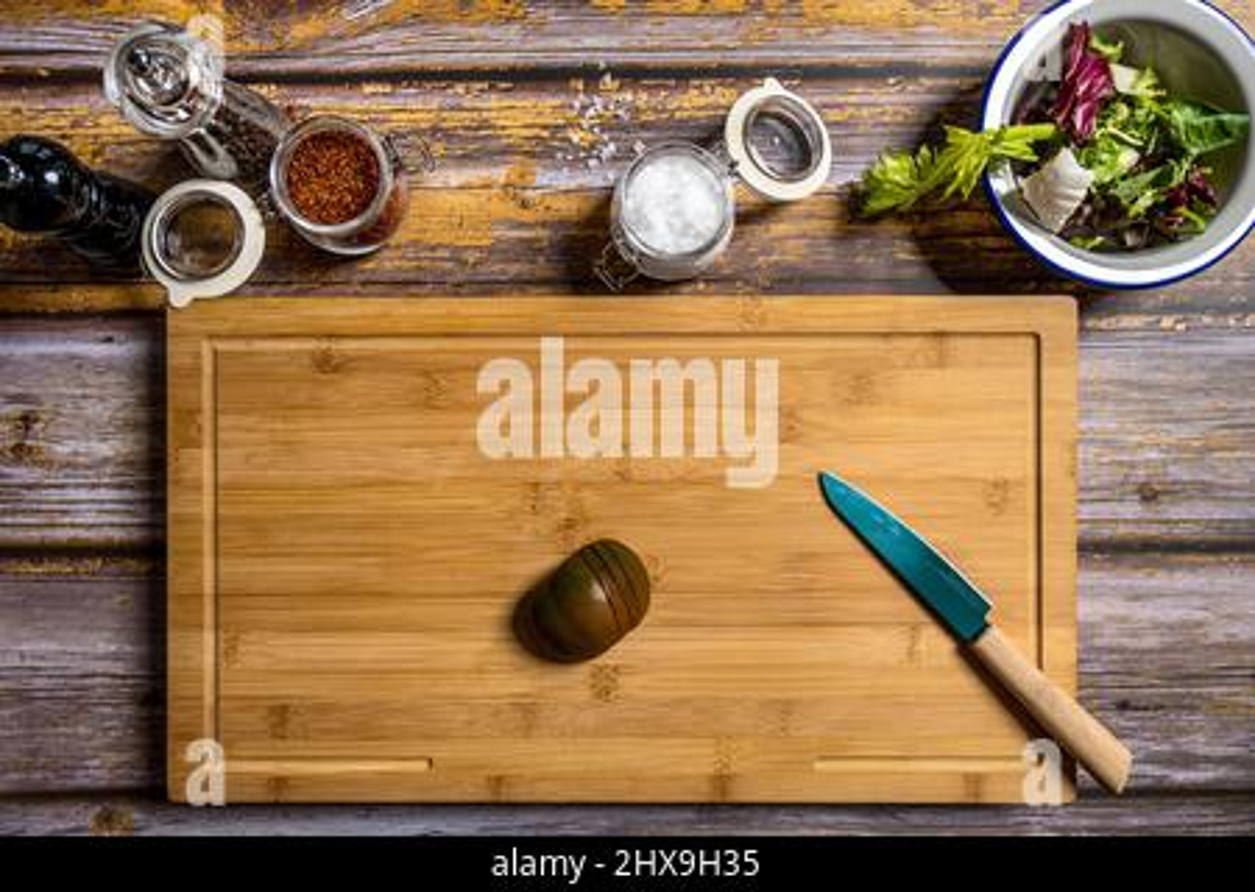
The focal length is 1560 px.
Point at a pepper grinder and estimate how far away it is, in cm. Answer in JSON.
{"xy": [193, 104], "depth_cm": 80.5}
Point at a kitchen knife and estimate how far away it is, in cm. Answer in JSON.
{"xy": [980, 631], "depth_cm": 82.4}
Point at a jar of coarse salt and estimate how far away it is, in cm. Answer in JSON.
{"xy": [704, 188], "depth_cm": 80.9}
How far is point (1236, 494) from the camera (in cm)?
85.5
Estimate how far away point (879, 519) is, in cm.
82.8
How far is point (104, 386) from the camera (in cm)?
85.5
